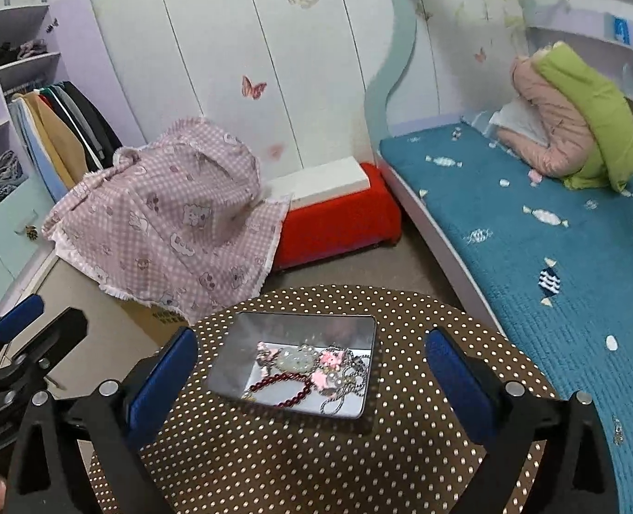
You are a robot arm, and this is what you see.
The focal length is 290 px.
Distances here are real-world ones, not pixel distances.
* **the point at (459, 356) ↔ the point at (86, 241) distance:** 103 centimeters
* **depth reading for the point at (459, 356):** 8 centimeters
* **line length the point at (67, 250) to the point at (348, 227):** 118 centimeters
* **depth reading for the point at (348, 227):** 129 centimeters
